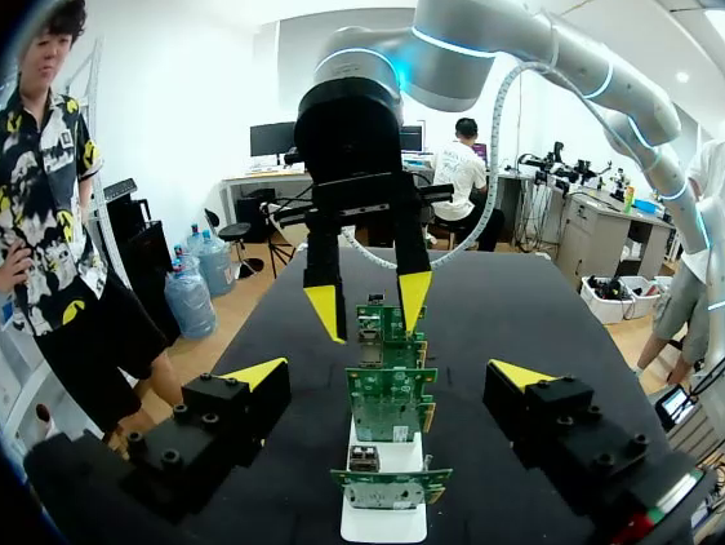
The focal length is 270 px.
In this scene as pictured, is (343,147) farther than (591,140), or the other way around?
(591,140)

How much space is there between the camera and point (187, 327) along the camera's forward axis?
1413 mm

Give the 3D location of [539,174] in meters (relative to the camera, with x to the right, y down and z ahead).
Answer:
(1.528, -0.848, 1.884)

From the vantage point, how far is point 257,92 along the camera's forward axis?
2.466m

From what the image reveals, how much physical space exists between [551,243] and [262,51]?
3.739 metres

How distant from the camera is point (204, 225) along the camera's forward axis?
215.6 centimetres

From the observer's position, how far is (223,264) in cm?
183.8

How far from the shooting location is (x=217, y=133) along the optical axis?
2.130 meters

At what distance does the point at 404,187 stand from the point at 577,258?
201.5cm

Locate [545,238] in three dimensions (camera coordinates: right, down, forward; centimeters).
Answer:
(167.0, -30.8, 207.7)

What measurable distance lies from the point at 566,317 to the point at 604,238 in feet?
5.202

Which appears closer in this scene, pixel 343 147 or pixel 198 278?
pixel 343 147

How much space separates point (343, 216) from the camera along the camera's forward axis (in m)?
0.197

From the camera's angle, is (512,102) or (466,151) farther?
(512,102)

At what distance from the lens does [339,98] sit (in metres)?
0.130

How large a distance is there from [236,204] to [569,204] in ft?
10.045

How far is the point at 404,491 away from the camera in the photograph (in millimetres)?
121

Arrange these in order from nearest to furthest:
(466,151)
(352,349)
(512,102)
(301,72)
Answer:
(352,349)
(466,151)
(512,102)
(301,72)

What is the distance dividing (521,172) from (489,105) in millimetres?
818

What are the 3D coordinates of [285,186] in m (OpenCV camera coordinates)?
(-0.847, -0.921, 2.771)

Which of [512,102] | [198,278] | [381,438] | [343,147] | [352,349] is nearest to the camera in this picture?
[343,147]

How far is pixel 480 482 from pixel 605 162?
341.4 centimetres

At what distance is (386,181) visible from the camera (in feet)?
0.620
